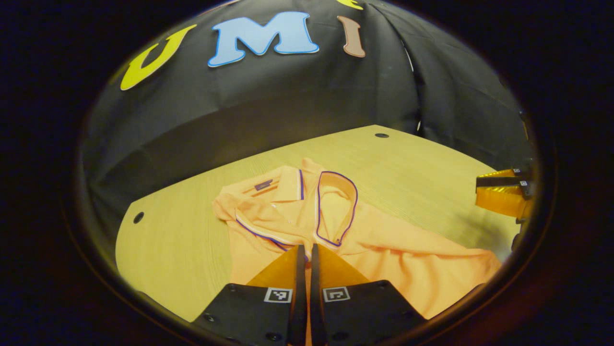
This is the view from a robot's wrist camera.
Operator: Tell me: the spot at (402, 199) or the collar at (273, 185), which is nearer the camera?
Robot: the spot at (402, 199)
